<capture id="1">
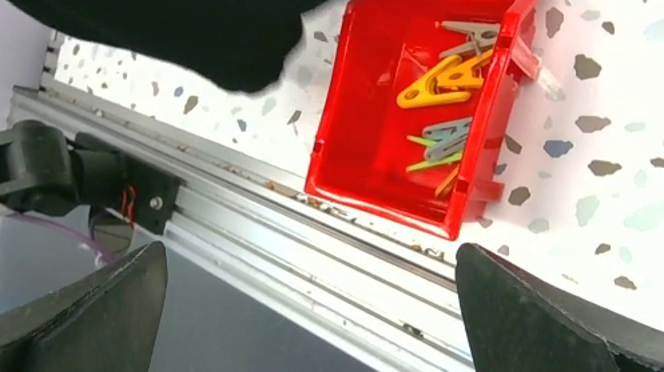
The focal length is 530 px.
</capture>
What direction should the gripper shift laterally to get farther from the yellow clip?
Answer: left
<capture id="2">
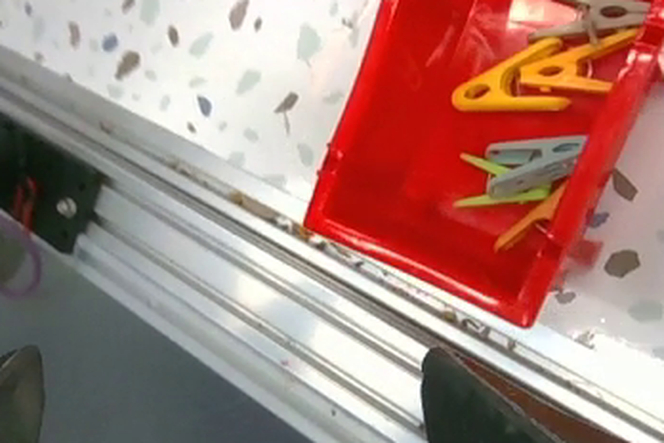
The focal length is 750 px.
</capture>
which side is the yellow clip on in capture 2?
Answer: right
